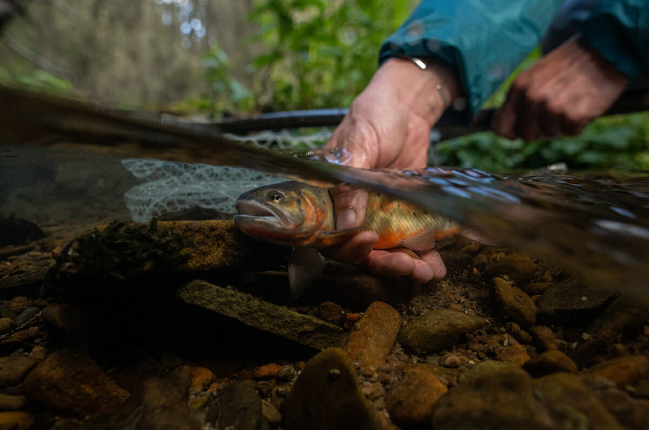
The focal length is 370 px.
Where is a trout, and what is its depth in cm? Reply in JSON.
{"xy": [318, 224], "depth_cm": 35.0}
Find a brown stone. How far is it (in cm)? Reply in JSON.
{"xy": [73, 384], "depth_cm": 24.7}
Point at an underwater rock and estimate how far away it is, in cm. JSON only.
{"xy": [156, 255], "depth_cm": 28.3}
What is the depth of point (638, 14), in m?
0.497
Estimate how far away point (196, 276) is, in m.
0.296
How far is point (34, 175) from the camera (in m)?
0.364
